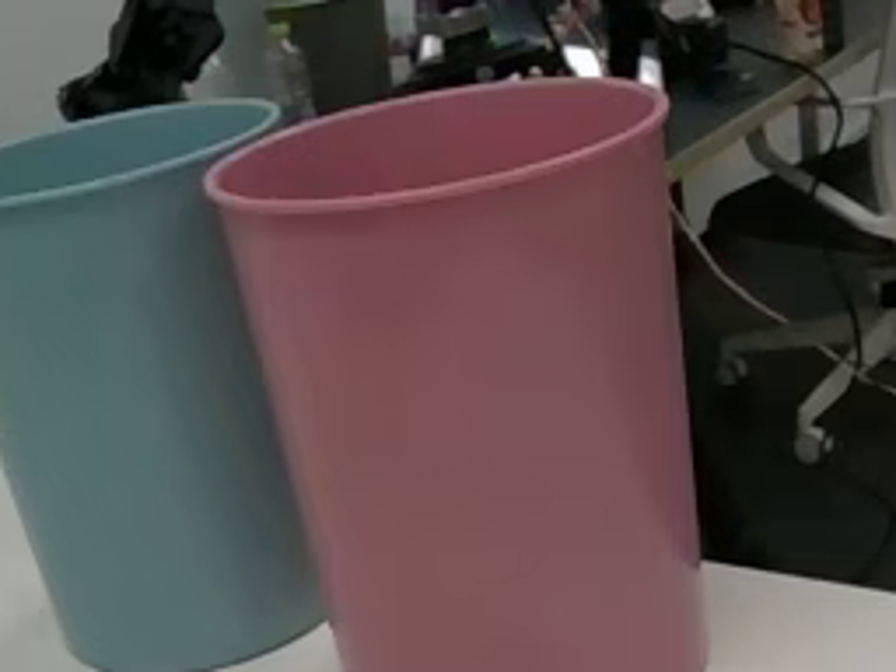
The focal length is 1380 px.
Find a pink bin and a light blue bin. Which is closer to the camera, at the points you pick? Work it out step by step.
Pink bin: pixel (477, 411), depth ~ 44.5 cm
Light blue bin: pixel (117, 390), depth ~ 55.2 cm
Depths: 44.5 < 55.2
Closer to the camera: pink bin
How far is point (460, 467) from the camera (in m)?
0.454
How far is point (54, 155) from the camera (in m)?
0.654
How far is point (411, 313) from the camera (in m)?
0.431
